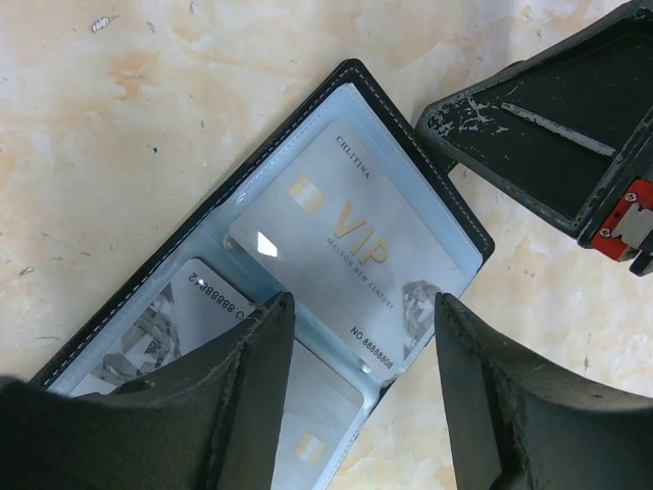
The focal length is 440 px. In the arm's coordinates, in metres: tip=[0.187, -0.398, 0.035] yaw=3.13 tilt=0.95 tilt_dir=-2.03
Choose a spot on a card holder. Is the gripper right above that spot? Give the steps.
Card holder: pixel (338, 224)
Going straight down, the gripper lands at: (347, 298)
Error right in the picture ≈ -0.004 m
Error up in the picture ≈ 0.026 m
Picture right, in the arm's axes = (cos(yaw), sin(yaw)) = (cos(3.13), sin(3.13)) = (-1.000, 0.012)
Picture up, in the arm's axes = (-sin(yaw), cos(yaw)) = (-0.012, -1.000)
Move = error right × picture right + error up × picture up = -0.004 × (-1.000, 0.012) + 0.026 × (-0.012, -1.000) = (0.004, -0.026) m
Goal = tip + move = (0.187, -0.398) + (0.004, -0.026) = (0.191, -0.424) m
Distance to move = √(0.004² + (-0.026)²) = 0.026 m
Lined up (within 0.02 m)? 0.026 ≥ 0.02, so no
